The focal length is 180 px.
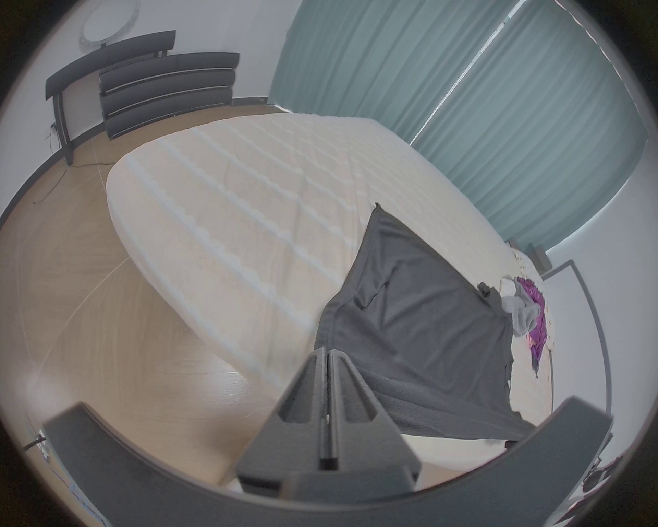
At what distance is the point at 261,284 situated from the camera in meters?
0.205

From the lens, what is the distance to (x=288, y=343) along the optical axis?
187 millimetres

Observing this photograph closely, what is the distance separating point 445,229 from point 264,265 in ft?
1.869

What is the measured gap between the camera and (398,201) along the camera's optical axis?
1.496 feet

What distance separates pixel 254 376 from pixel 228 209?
8.82 inches

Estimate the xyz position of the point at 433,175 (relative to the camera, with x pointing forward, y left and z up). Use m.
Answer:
(0.858, -0.592, 0.503)

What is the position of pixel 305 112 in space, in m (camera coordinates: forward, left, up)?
(1.521, 0.245, 1.597)

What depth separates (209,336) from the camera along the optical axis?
0.171 meters

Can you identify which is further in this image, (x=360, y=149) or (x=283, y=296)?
(x=360, y=149)

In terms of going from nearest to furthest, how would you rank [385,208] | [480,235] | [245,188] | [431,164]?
[245,188], [385,208], [480,235], [431,164]

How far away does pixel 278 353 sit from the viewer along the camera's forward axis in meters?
0.178

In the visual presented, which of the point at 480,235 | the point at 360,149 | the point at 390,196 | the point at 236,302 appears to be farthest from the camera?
the point at 480,235

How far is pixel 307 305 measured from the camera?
216 millimetres

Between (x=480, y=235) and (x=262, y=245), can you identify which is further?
(x=480, y=235)

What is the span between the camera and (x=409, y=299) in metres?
0.279

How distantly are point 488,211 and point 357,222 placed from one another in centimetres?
166.8

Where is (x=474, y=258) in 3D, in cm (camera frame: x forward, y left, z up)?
(52.1, -51.6, 1.7)

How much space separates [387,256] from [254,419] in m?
0.594

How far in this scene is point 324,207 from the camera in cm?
31.6

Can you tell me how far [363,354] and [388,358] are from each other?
0.040m

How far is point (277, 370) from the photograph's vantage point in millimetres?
172

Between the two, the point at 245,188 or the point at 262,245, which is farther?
the point at 245,188

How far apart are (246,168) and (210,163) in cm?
6.8
